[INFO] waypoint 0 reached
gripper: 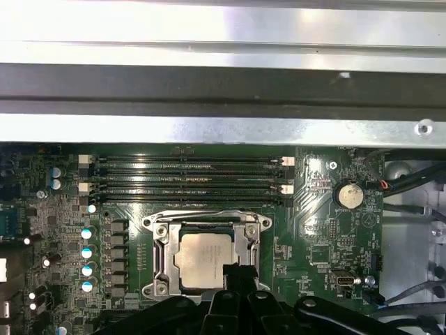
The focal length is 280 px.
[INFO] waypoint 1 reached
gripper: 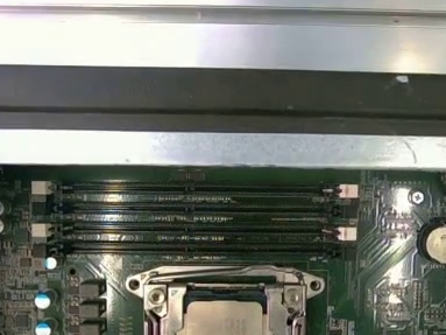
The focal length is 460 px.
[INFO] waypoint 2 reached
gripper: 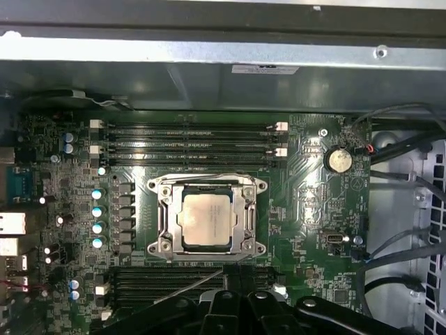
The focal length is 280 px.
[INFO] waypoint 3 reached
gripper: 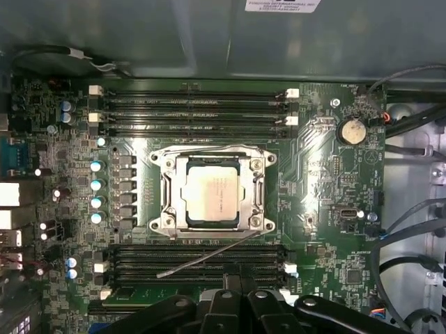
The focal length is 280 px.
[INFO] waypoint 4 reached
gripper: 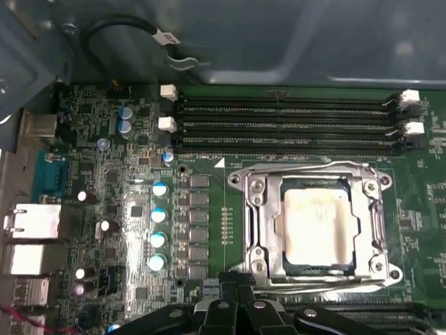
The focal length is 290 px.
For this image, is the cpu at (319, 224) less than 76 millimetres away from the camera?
nope
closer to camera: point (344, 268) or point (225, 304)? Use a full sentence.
Of point (344, 268) and point (225, 304), nearest the camera position is point (225, 304).
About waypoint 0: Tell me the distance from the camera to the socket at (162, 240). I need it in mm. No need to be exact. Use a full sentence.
The camera depth at the socket at (162, 240) is 220 millimetres.
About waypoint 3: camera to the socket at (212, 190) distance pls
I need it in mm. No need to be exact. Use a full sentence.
Looking through the camera, the socket at (212, 190) is about 221 millimetres away.
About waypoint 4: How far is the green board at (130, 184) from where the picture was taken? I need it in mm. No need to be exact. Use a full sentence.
The range from the camera to the green board at (130, 184) is 178 millimetres.
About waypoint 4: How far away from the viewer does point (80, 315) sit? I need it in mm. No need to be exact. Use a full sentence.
The camera is separated from point (80, 315) by 149 millimetres.
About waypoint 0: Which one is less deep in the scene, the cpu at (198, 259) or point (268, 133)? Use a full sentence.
Comparing how far the cpu at (198, 259) and point (268, 133) are from the camera, the nearer is point (268, 133).
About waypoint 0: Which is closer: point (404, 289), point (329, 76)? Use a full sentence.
When point (404, 289) and point (329, 76) are compared by distance to the camera, the closer is point (329, 76).
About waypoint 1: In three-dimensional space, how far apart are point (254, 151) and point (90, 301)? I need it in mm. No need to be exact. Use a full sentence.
In the real scene, point (254, 151) and point (90, 301) are separated by 182 millimetres, point to point.
